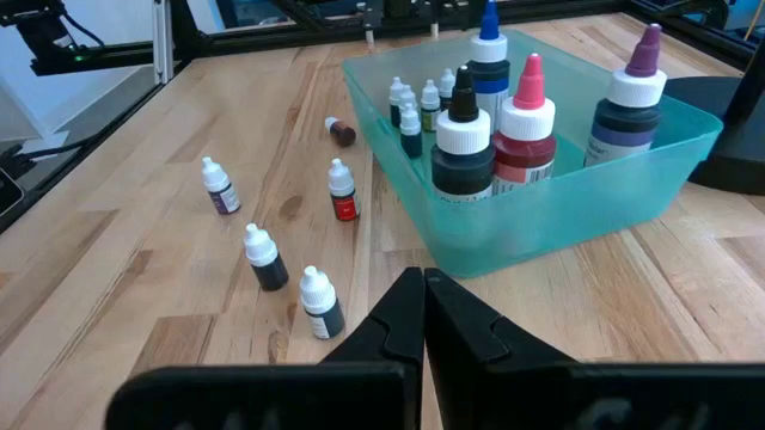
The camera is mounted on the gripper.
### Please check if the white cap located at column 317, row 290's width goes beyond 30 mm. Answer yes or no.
no

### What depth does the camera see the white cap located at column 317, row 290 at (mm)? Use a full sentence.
Seen from the camera, the white cap located at column 317, row 290 lies at a depth of 198 mm.

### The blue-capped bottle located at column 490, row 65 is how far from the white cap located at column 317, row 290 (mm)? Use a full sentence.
The segment joining the white cap located at column 317, row 290 and the blue-capped bottle located at column 490, row 65 has a length of 207 mm.

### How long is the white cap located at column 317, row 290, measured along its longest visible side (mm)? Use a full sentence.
The span of the white cap located at column 317, row 290 along its longest direction is 24 mm.

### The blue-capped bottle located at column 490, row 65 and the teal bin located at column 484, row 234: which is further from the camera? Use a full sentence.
Of the blue-capped bottle located at column 490, row 65 and the teal bin located at column 484, row 234, the more distant from the viewpoint is the blue-capped bottle.

